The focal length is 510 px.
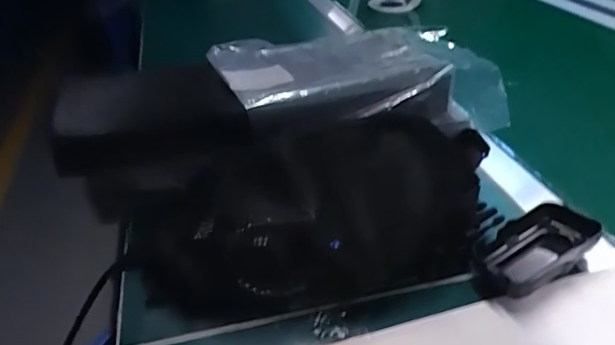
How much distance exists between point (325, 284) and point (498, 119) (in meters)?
0.255

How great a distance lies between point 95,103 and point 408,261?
31.3 centimetres

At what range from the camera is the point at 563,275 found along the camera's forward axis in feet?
1.243

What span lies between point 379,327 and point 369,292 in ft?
0.105

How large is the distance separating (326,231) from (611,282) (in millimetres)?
211

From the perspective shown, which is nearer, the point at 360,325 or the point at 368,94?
the point at 360,325

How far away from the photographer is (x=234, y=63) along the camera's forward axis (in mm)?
515

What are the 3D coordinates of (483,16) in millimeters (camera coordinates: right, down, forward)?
(376, -334, 1085)

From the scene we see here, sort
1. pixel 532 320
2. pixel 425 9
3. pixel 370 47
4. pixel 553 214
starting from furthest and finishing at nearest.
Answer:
pixel 425 9 → pixel 370 47 → pixel 553 214 → pixel 532 320

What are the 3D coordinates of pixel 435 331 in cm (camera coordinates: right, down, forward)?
(8.8, 11.0, 34.9)

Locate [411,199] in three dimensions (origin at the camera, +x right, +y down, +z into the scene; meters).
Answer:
(0.081, 0.021, 0.395)

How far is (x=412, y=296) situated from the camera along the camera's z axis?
0.378m

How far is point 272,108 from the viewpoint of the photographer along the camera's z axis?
0.425 meters

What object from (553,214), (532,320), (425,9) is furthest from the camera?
(425,9)

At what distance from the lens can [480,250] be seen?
39.1cm

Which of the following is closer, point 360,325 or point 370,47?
point 360,325

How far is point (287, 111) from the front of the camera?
435 mm

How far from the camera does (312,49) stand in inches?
21.16

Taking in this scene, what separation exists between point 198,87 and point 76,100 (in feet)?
0.416

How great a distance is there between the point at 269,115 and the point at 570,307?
27.0 centimetres

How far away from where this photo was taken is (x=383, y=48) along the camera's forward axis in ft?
1.826

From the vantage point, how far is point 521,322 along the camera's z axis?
350mm
